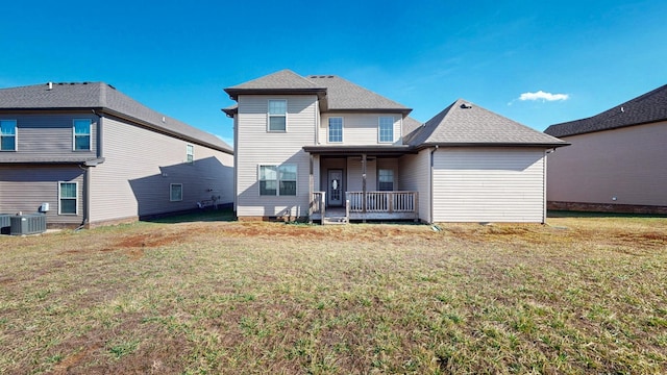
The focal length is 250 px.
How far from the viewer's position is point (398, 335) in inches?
108

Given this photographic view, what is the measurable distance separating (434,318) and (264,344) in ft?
6.67

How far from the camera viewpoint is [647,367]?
2250mm

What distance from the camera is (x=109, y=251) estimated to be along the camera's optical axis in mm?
6273

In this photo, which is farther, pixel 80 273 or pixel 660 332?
pixel 80 273

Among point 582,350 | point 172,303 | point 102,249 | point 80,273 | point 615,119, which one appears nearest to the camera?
point 582,350

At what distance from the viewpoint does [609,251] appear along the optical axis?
235 inches

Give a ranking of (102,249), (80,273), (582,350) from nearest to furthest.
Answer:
(582,350)
(80,273)
(102,249)

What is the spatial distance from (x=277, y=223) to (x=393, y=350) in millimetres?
8383

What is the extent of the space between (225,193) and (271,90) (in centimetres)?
1275

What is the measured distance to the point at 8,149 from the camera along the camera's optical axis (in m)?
10.2

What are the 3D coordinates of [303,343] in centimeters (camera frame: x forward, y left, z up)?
(262, 31, -164)

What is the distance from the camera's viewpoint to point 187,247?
21.6 feet

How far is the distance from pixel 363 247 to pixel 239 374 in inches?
184

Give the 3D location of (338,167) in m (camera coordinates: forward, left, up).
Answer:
(13.21, -0.25, 1.08)

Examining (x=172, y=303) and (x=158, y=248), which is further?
(x=158, y=248)

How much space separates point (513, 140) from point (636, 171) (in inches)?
406

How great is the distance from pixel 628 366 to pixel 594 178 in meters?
18.3

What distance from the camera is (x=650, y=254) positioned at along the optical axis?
567 centimetres

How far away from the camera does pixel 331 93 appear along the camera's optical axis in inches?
546

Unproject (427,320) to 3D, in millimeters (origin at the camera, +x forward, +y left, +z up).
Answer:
(3035, -1152, -1623)

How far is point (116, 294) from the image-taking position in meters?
3.80
